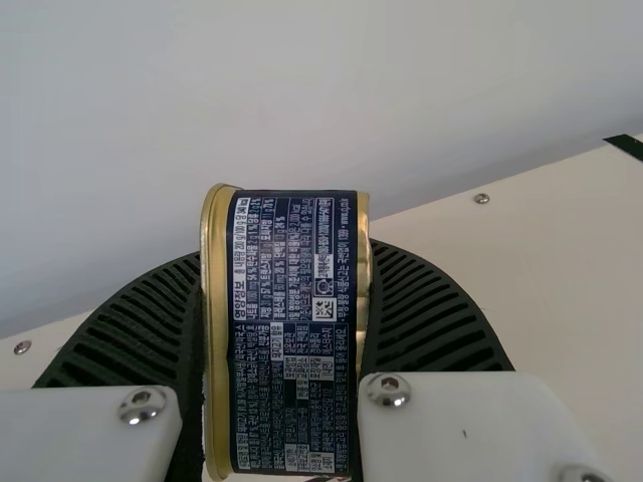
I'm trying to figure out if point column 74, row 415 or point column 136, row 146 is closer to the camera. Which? Point column 74, row 415
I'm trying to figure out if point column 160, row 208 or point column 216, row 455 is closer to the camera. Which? Point column 216, row 455
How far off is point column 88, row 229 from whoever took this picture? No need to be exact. 362 millimetres
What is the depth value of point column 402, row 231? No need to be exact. 352 millimetres
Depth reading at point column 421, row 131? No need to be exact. 383 millimetres
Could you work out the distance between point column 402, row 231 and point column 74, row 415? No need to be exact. 312 millimetres
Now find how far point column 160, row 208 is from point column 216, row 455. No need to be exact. 300 millimetres
